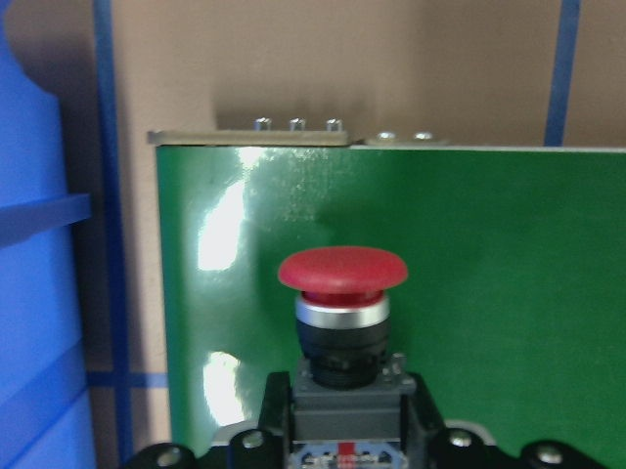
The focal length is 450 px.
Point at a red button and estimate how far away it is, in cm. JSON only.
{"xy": [337, 276], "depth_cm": 14.0}
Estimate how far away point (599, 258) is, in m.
0.19
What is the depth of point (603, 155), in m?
0.18
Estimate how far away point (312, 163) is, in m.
0.18
